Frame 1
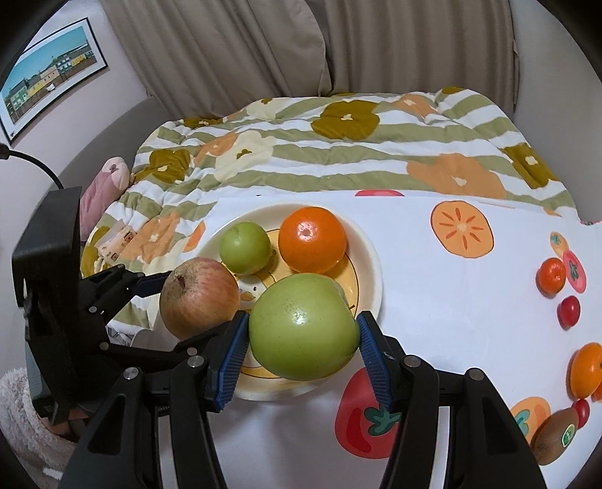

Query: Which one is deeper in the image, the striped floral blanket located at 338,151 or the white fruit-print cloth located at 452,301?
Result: The striped floral blanket is deeper.
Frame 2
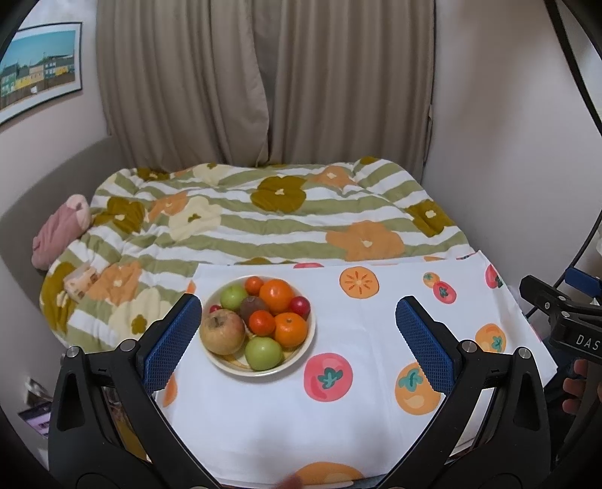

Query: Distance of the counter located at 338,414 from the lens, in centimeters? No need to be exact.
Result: The counter located at 338,414 sits about 25 cm away.
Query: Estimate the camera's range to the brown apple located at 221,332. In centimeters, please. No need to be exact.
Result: About 30 cm.
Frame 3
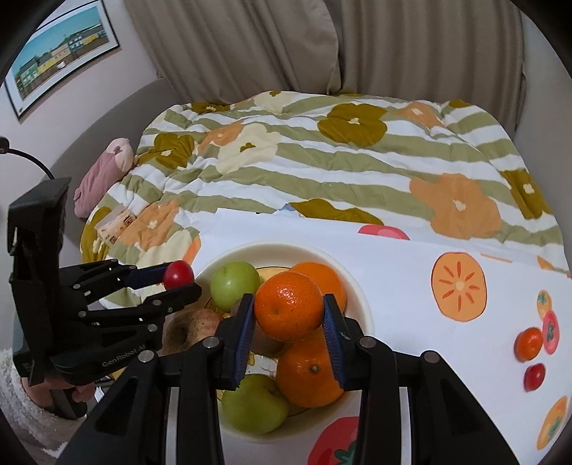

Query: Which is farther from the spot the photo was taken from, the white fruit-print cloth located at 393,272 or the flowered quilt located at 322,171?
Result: The flowered quilt is the farther one.
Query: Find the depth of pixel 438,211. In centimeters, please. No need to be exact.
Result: 43 cm or so.
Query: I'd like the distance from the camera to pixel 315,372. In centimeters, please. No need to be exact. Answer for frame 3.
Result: Pixel 315,372 sits about 13 cm away.
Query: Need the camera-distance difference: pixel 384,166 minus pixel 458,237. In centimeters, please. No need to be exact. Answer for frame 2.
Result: 40 cm.
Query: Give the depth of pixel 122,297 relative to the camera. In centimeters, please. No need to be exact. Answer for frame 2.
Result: I'd estimate 59 cm.
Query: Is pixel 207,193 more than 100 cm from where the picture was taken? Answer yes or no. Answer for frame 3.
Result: no
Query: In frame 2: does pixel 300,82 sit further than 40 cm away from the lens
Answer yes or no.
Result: yes
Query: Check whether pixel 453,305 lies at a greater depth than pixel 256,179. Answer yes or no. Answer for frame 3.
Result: no
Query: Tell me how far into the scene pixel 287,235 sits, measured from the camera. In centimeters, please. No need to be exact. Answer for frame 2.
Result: It's 86 cm away.
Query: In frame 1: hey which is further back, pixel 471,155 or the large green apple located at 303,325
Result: I think pixel 471,155.
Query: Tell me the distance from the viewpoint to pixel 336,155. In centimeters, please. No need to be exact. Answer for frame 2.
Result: Around 140 cm.
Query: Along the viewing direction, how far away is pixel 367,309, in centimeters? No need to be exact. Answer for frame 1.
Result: About 17 cm from the camera.
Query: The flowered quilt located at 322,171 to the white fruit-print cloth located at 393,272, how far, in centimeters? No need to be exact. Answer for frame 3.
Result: My estimate is 47 cm.
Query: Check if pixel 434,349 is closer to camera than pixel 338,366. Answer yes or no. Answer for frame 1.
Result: no
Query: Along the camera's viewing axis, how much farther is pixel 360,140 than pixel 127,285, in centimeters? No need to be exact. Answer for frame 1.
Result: Pixel 360,140 is farther by 51 cm.
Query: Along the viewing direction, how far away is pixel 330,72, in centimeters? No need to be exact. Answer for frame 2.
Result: It's roughly 108 cm from the lens.
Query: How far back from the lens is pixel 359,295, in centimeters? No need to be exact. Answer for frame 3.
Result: Its depth is about 18 cm.
